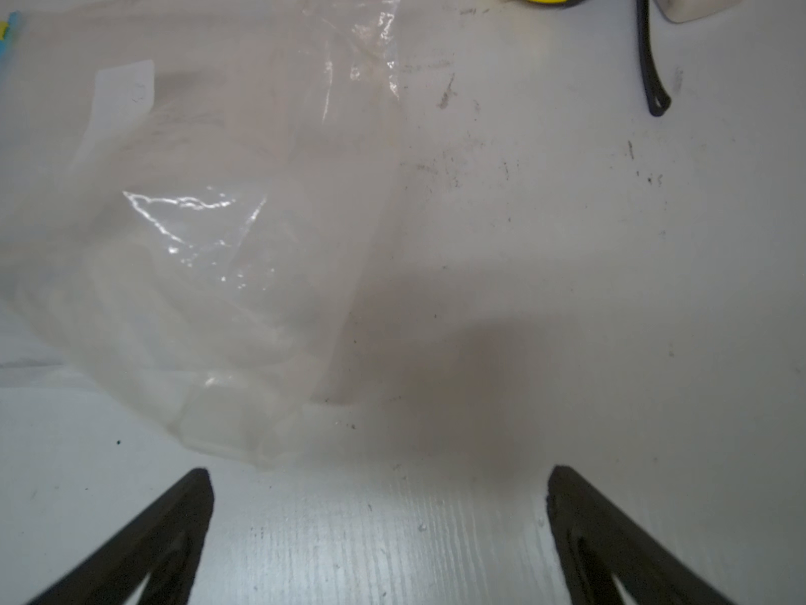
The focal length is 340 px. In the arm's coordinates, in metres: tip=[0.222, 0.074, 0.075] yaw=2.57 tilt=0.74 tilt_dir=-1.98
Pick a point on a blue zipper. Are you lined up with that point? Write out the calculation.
Blue zipper: pixel (4, 28)
Where the gripper would land, going straight down: (398, 449)
Gap right in the picture ≈ -0.301 m
Gap up in the picture ≈ 0.279 m
Picture right, in the arm's axes = (cos(yaw), sin(yaw)) = (cos(2.57), sin(2.57)) = (-0.841, 0.541)
Picture up, in the arm's axes = (-sin(yaw), cos(yaw)) = (-0.541, -0.841)
Move = gap right * picture right + gap up * picture up = -0.301 * (-0.841, 0.541) + 0.279 * (-0.541, -0.841) = (0.102, -0.397) m
Target = tip + move = (0.222, 0.074) + (0.102, -0.397) = (0.324, -0.323) m
Distance to move = sqrt(0.102^2 + (-0.397)^2) = 0.410 m
Lined up (within 0.02 m)? 0.410 >= 0.02, so no
